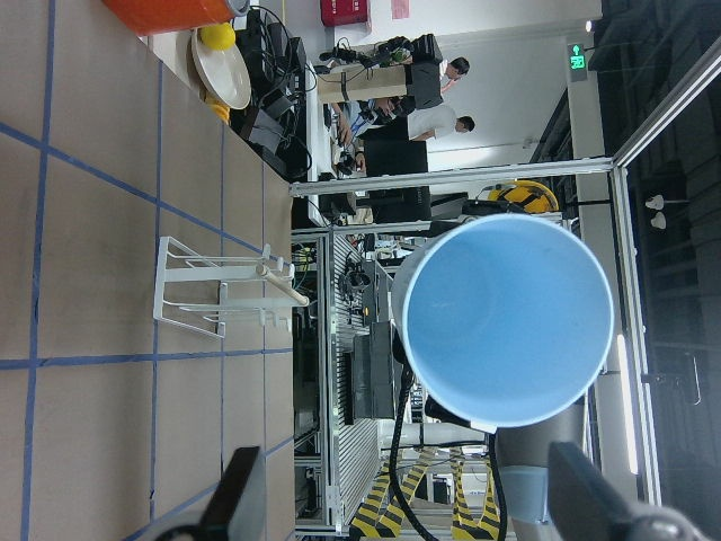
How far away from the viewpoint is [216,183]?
1041 mm

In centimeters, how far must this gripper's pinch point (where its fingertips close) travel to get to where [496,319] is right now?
15.8

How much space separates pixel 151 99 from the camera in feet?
2.665

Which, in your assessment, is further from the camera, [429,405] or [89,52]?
[89,52]

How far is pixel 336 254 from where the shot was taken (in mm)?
2211

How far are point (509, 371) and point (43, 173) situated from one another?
55.6 cm

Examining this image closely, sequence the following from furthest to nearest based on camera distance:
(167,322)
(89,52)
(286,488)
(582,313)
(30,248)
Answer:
(286,488)
(167,322)
(89,52)
(30,248)
(582,313)

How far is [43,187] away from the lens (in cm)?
58.1

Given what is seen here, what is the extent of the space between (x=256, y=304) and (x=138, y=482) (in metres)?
0.337

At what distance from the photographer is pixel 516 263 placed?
0.277 m

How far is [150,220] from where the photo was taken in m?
0.795

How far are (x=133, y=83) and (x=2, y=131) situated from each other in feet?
0.892

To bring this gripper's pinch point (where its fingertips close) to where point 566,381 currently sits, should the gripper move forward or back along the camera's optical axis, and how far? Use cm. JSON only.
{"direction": "forward", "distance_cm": 9.6}

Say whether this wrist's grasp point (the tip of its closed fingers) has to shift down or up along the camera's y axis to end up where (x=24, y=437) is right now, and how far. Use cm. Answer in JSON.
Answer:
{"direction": "down", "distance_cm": 11.3}

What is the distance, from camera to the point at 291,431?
1436 millimetres

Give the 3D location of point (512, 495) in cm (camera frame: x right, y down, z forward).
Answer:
(12.9, 19.4, 45.5)

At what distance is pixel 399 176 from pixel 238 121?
18.20 inches

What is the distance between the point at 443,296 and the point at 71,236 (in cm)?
51.8

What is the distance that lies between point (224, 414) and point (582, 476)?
0.979m

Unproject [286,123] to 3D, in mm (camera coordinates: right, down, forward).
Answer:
(-215, -417, 1460)

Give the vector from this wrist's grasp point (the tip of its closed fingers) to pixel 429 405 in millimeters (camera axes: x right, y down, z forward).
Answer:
(26, 19, 140)

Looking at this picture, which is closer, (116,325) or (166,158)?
(116,325)

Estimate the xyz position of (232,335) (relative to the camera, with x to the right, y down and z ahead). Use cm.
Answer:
(-27.0, 13.0, 107.8)

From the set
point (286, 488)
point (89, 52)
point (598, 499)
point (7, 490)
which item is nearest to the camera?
point (598, 499)

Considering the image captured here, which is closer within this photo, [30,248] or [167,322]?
[30,248]

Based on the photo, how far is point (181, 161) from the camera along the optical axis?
2.960 feet

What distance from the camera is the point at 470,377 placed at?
10.81 inches
